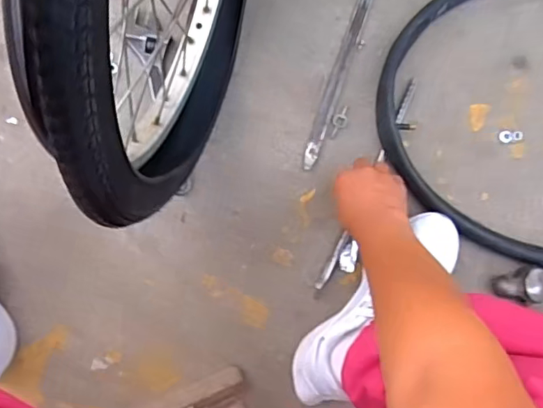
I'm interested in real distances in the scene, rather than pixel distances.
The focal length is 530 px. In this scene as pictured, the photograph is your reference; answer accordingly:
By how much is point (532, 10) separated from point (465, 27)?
0.326 feet

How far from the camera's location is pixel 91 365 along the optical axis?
0.649 m

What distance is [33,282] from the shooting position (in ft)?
2.143

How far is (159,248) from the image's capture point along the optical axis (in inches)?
26.57

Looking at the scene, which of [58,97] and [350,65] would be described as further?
[350,65]

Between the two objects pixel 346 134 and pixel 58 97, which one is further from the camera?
pixel 346 134

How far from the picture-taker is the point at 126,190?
40.6 centimetres

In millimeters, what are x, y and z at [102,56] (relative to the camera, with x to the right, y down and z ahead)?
(-96, -84, 304)

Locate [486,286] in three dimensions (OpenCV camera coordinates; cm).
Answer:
(27.5, 10.5, 68.1)

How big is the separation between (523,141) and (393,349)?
1.473ft

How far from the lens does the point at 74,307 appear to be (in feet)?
2.166

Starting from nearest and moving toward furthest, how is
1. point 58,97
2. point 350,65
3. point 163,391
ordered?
1. point 58,97
2. point 163,391
3. point 350,65

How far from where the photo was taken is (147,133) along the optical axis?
0.578 m

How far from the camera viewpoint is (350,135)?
0.689m

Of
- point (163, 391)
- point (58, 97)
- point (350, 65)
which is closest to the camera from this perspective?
point (58, 97)

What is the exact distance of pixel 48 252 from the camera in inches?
25.88

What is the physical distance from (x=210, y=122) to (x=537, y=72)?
449mm

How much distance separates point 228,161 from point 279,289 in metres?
0.174

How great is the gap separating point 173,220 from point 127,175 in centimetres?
27.9

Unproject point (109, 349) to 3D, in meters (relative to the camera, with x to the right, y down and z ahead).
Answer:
(-0.195, 0.176, 0.656)

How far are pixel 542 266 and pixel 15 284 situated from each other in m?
0.653

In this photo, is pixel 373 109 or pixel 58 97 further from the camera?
pixel 373 109

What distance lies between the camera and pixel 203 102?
0.652 metres
